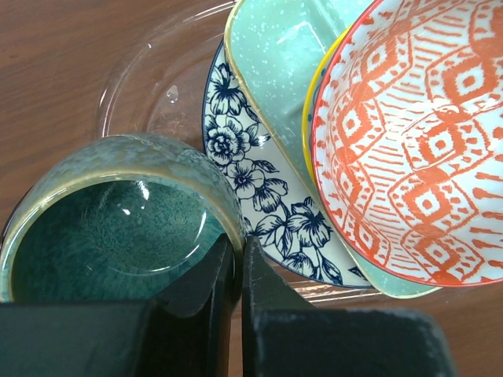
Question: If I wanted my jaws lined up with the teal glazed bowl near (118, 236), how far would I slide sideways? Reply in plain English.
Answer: I'd say 6.2 centimetres to the left.

